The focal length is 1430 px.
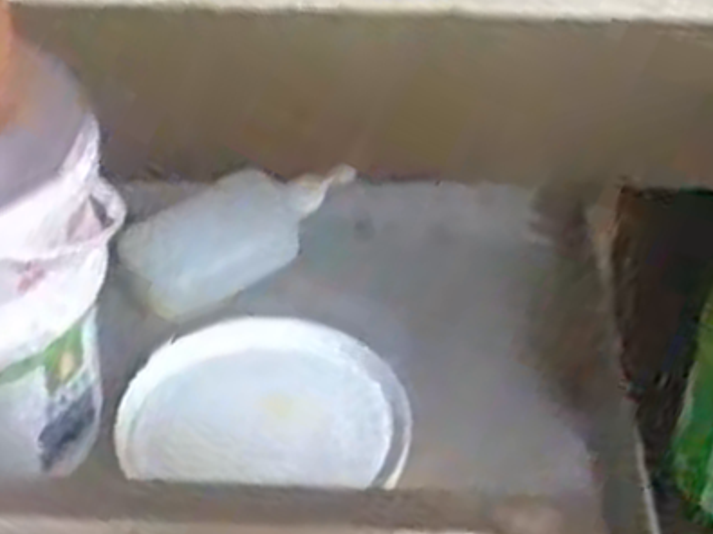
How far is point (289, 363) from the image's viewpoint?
41.77 inches

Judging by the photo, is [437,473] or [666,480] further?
[437,473]

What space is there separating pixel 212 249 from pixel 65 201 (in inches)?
10.41

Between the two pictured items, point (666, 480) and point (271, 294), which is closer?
point (666, 480)

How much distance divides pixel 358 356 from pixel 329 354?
0.022 m

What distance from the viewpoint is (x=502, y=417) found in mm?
1191

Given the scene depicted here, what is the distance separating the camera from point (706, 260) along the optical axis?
3.620 feet

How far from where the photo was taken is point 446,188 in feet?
3.768

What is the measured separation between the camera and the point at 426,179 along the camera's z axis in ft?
3.753

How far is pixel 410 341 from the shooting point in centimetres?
118.9

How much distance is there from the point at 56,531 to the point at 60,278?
0.170m

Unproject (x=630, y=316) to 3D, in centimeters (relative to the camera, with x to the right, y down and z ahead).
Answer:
(21.4, 3.9, 112.0)

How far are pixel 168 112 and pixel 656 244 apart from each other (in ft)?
1.284

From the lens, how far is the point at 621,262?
3.676ft

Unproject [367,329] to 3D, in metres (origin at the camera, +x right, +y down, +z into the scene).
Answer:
(0.009, 0.052, 1.190)

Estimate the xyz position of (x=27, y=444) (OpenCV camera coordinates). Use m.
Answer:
(-0.220, 0.119, 0.958)

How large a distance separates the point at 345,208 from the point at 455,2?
1.860ft

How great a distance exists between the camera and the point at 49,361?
3.080ft

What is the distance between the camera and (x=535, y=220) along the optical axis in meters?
1.157

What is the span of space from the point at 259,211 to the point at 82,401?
25.9 cm
